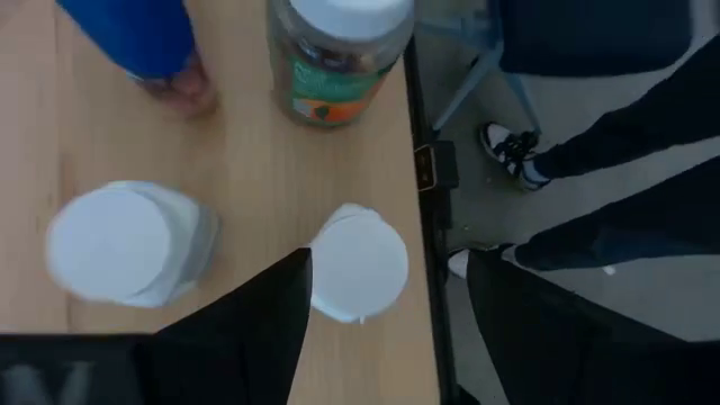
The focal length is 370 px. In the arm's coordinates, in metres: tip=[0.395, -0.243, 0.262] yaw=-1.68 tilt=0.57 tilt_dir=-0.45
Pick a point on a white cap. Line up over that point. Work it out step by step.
White cap: at (108, 232)
Where the gripper would land: (370, 270)
Offset right in the picture ≈ -0.094 m
Offset up in the picture ≈ 0.014 m
Picture right, in the arm's axes = (cos(yaw), sin(yaw)) = (cos(-1.68), sin(-1.68)) = (-0.109, -0.994)
Picture up, in the arm's axes = (-sin(yaw), cos(yaw)) = (0.994, -0.109)
Move = offset right × picture right + offset up × picture up = -0.094 × (-0.109, -0.994) + 0.014 × (0.994, -0.109) = (0.024, 0.092) m
Goal = tip + move = (0.395, -0.243) + (0.024, 0.092) = (0.419, -0.151) m
Distance to move = √(0.024² + 0.092²) = 0.095 m
Lined up already (within 0.02 m)? 0.095 ≥ 0.02, so no
